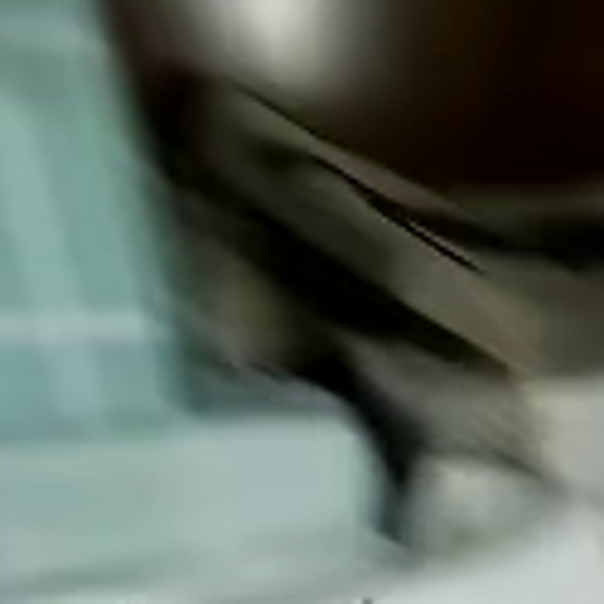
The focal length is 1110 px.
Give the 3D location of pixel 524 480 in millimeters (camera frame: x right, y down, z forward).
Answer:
(68, 55, 341)

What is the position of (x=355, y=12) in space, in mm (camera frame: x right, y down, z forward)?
(14, -78, 313)

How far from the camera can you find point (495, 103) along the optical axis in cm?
33.0

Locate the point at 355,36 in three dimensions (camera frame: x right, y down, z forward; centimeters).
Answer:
(1.4, -7.2, 31.4)

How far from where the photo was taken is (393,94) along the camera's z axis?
319mm

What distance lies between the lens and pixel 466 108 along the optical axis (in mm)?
327

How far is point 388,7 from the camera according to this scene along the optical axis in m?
0.32

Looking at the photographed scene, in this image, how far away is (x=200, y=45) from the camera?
0.982ft

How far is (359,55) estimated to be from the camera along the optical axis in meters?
0.32

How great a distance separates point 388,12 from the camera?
1.037 ft

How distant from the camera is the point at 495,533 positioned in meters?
0.34

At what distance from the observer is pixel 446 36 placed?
12.71 inches
